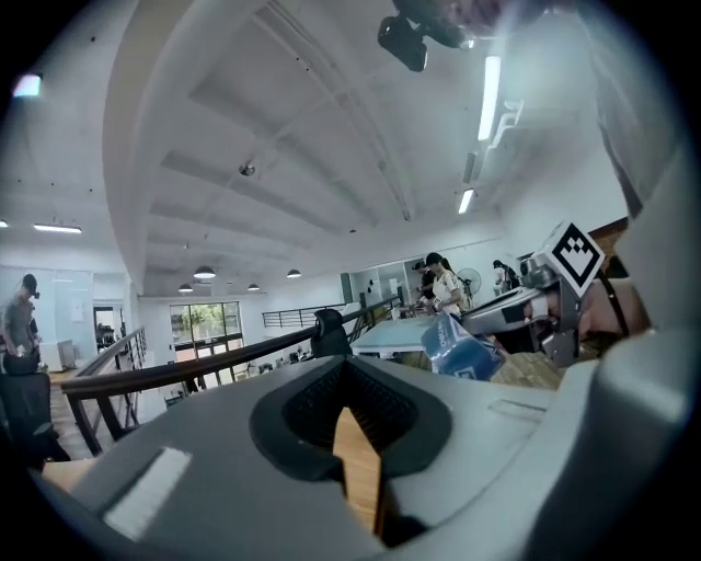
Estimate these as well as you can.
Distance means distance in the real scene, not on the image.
- What's the distance between point [240, 343] and point [312, 232]?
- Approximately 6.19 metres.
- Which of these two is further from the camera: point [386, 245], point [233, 219]?
- Point [386, 245].
- how far away is point [240, 343] from the camera in this shot
- Approximately 6.78 metres.
- At what distance from the camera does point [234, 224] appear?
- Approximately 4.12 metres.
